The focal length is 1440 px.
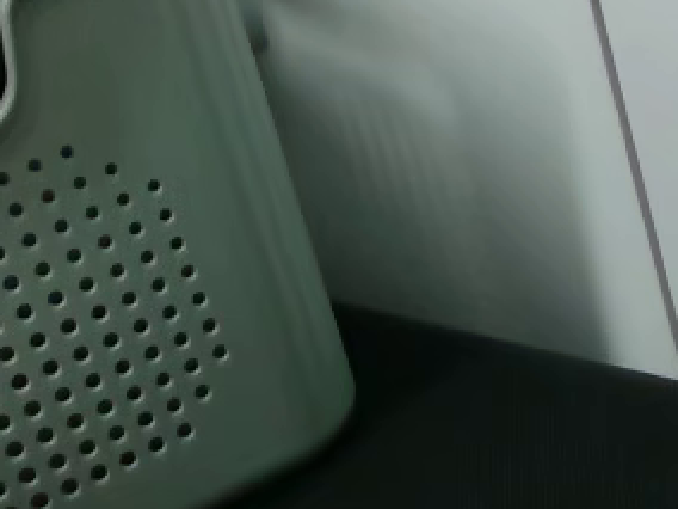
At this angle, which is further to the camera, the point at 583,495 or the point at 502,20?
the point at 502,20

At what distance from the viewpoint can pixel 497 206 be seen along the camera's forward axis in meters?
0.58

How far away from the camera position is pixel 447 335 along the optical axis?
556 mm

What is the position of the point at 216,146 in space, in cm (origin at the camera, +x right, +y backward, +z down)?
(-3.8, -45.0, -3.3)

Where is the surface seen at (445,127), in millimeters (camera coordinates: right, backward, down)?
(42, -576, -50)

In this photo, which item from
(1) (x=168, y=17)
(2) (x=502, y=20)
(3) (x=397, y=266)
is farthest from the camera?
(3) (x=397, y=266)

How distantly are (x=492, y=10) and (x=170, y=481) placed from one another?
0.670ft

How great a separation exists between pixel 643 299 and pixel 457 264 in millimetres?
92

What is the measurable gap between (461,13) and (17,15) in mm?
190

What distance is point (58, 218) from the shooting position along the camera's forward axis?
43.5 cm

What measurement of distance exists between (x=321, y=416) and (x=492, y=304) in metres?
0.14

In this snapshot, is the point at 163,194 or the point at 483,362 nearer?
the point at 163,194

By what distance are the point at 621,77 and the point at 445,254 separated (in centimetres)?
14.1

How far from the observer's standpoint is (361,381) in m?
0.55

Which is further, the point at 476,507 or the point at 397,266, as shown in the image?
the point at 397,266

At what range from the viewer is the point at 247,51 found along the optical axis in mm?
457

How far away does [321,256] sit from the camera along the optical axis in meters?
0.68

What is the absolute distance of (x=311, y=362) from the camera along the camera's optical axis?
49.1 cm

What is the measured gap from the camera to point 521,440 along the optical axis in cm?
47.9

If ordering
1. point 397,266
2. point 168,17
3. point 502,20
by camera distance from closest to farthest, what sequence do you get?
point 168,17, point 502,20, point 397,266

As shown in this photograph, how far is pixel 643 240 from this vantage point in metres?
0.54

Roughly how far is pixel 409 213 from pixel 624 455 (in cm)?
19.2

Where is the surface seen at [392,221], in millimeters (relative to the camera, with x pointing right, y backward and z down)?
(23, -629, -15)
